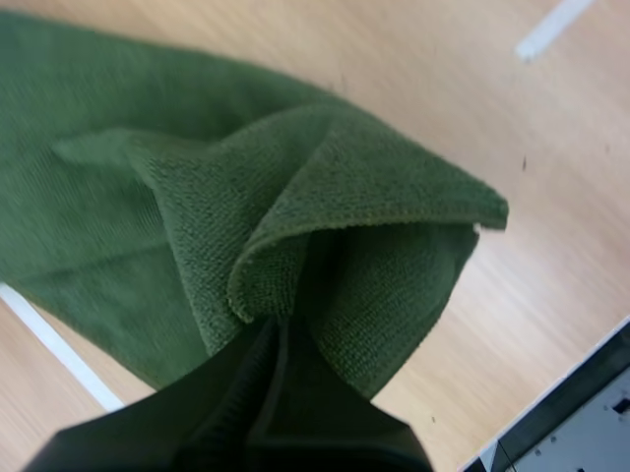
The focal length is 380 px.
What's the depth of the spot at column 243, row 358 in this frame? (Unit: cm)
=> 8.9 cm
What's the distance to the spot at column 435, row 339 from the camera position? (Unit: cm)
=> 21.5 cm
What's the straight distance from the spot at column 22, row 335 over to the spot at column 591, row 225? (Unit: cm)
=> 34.2 cm
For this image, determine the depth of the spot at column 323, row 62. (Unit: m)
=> 0.214 m
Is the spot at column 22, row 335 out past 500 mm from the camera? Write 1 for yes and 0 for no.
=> 0
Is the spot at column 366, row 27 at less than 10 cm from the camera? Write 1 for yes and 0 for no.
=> 0
